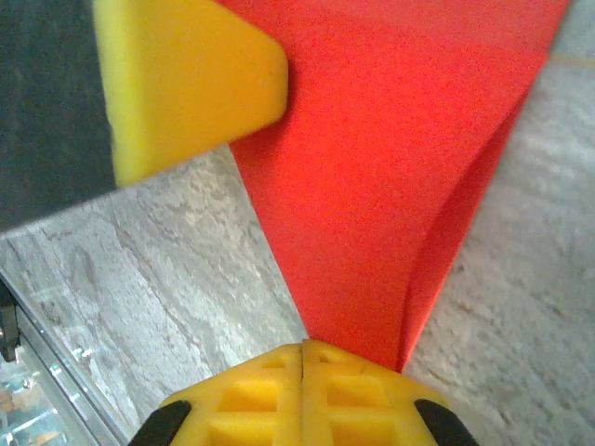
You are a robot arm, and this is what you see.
* **depth reading for the point at column 303, row 207:** 8.4 cm
* **depth reading for the point at column 230, row 109:** 6.8 cm
* **depth reading for the point at column 301, row 329:** 9.6 cm
